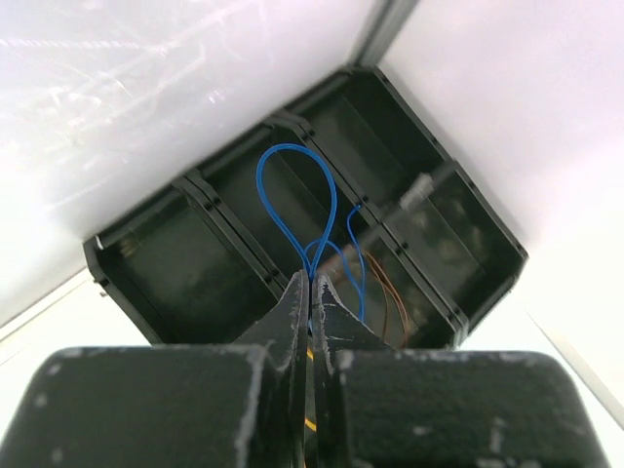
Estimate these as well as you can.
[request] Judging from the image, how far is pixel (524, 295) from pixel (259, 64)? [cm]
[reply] approximately 44.0 centimetres
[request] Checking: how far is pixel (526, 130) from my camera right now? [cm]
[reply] approximately 37.0 centimetres
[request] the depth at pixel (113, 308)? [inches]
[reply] approximately 15.8 inches
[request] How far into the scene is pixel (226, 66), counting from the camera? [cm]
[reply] approximately 28.7 centimetres
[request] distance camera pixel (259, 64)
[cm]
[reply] approximately 32.0 centimetres
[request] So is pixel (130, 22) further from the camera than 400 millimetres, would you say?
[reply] no
